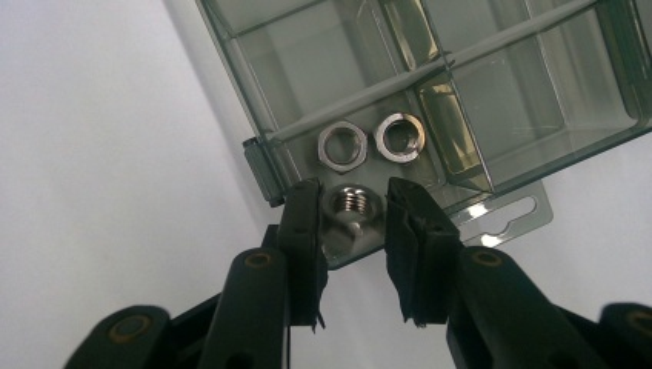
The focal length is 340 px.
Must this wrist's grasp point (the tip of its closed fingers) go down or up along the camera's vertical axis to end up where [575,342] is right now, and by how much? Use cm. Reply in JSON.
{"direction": "down", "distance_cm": 1.7}

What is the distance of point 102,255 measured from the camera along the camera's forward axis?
0.15 meters

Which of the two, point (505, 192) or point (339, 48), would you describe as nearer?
point (505, 192)

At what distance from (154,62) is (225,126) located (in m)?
0.04

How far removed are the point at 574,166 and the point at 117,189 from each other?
20.9 cm

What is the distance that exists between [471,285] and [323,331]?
4.41 inches

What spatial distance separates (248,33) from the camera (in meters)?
0.14

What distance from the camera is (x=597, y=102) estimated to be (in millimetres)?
152

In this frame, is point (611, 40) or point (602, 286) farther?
point (602, 286)

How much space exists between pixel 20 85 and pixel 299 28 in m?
0.12

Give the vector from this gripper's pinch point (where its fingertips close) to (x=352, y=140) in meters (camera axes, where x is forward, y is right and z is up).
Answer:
(0.031, 0.003, 0.025)

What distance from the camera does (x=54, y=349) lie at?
15.1 centimetres

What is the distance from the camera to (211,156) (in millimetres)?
146

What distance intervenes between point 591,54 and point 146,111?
198 millimetres

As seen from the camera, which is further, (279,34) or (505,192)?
(279,34)

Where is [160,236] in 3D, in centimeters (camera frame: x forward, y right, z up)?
(14.8, -7.3, -2.3)

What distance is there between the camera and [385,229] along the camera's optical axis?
0.10m

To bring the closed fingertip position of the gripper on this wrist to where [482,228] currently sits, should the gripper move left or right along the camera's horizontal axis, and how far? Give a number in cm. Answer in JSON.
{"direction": "right", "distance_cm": 4.9}

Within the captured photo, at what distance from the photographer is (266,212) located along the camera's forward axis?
15.0cm

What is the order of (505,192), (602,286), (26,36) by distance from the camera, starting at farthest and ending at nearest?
1. (602,286)
2. (26,36)
3. (505,192)

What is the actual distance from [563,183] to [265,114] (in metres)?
0.14

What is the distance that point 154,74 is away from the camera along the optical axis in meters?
0.14

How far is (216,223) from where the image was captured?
14.9 cm

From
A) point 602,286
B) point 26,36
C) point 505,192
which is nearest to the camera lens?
point 505,192

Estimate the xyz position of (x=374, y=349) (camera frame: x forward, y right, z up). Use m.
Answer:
(0.161, 0.024, -0.080)

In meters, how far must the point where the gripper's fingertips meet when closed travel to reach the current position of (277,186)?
0.03

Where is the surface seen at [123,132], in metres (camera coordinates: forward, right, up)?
(0.142, -0.086, 0.022)
